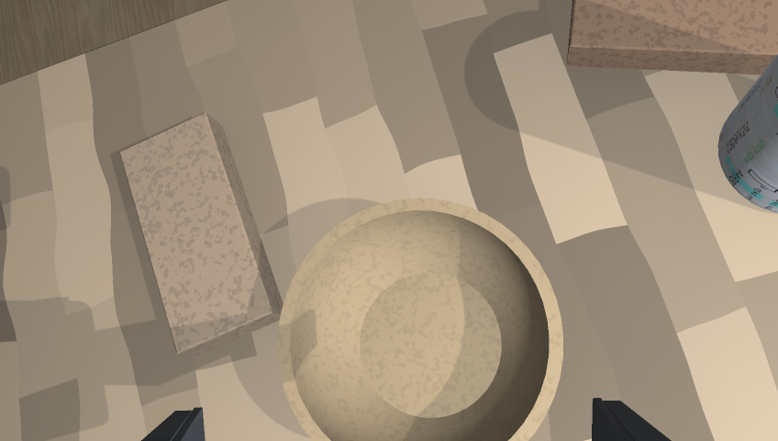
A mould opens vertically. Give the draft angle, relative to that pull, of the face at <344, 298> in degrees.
About 34°
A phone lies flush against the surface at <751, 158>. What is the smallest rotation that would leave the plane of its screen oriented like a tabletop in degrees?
About 90°
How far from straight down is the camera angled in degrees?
About 17°
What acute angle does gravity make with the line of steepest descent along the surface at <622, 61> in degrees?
About 0°
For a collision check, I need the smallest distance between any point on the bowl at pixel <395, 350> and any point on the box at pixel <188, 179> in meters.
About 0.020 metres
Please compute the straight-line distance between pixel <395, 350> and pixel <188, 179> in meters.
About 0.120 metres
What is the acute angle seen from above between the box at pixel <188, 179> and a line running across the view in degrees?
About 68°
